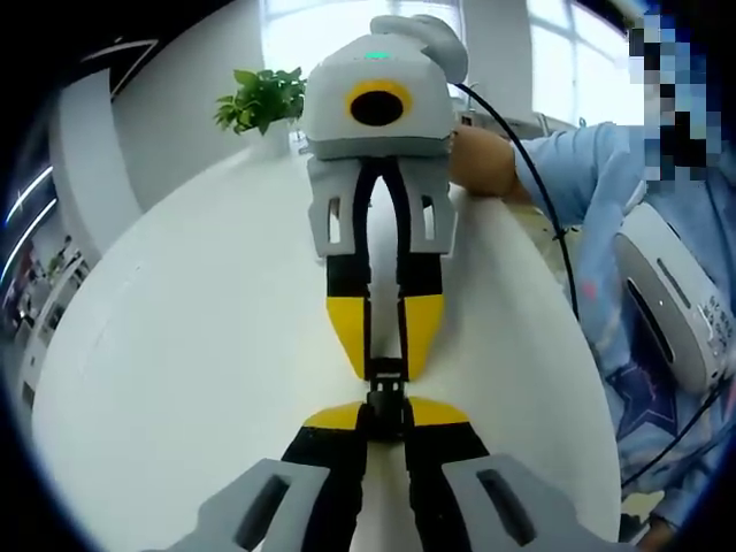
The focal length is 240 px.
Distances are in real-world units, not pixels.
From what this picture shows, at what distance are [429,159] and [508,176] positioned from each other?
240mm

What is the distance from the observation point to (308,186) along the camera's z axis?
385 mm

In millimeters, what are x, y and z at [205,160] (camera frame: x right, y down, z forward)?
(-1612, -1190, 1574)

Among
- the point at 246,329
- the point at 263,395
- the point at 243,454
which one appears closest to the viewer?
the point at 243,454

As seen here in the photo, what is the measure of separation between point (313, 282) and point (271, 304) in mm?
41

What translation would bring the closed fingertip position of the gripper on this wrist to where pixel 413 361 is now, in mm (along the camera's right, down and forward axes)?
(21, -9, 9)

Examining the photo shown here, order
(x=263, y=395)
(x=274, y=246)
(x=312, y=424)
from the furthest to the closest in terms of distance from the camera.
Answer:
(x=274, y=246) → (x=263, y=395) → (x=312, y=424)

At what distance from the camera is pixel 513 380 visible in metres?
0.129

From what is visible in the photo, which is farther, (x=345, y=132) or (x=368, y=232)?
(x=368, y=232)

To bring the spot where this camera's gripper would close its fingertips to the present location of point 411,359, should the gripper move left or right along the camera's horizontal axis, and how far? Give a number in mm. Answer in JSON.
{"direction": "right", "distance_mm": 20}

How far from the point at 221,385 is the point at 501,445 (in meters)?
0.184

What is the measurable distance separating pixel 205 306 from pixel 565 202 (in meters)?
0.427

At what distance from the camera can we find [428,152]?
103mm

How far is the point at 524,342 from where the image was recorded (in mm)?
147

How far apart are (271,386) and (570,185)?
1.175ft

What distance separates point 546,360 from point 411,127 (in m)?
0.162

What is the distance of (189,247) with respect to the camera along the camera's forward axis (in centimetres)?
28.6

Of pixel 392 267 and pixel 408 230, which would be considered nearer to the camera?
pixel 408 230

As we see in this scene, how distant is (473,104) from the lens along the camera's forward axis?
1455 mm

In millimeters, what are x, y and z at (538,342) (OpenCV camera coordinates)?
(114, 38, 145)

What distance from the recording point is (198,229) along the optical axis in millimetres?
331

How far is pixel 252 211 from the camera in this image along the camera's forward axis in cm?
34.1

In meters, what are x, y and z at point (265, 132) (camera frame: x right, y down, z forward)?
(-0.351, -0.477, 0.568)

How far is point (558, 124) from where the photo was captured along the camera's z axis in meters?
1.391

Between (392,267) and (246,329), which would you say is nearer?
(246,329)

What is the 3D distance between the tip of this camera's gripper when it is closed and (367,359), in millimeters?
16

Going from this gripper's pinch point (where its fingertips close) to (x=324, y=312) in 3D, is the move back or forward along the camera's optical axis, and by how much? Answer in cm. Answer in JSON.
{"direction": "forward", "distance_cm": 5.6}
